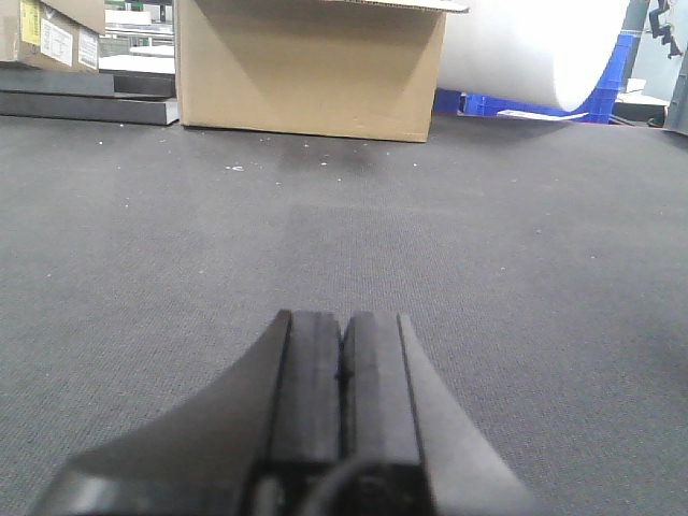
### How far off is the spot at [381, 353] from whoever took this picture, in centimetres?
Its depth is about 9.6 cm.

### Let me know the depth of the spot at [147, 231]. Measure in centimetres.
I'd estimate 50.1 cm.

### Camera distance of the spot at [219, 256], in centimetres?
Roughly 46.6 cm.

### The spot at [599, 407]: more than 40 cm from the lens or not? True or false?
false

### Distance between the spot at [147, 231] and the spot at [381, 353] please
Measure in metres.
My estimate is 0.444 m.

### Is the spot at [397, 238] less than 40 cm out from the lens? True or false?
false

